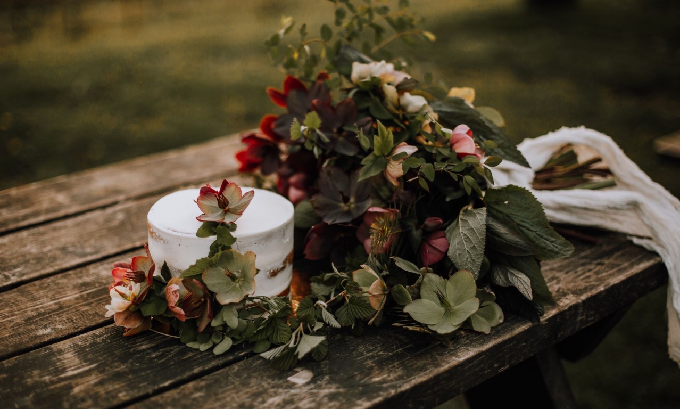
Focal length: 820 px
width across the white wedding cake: 151 millimetres
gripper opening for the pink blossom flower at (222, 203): 57 millimetres
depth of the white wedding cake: 833 millimetres
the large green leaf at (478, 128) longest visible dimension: 135 millimetres
